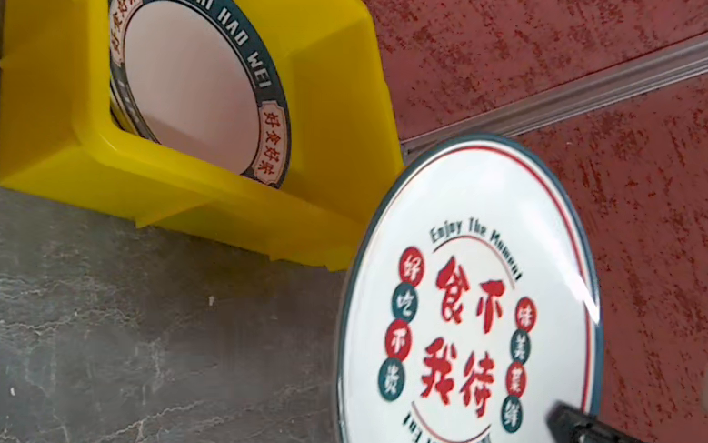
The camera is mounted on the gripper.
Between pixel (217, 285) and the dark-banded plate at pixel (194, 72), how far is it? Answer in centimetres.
about 14.9 cm

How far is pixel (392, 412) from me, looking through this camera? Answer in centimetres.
about 30.1 cm

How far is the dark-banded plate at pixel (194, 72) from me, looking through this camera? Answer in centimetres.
about 42.6 cm

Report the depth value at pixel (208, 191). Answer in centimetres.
about 31.9 cm

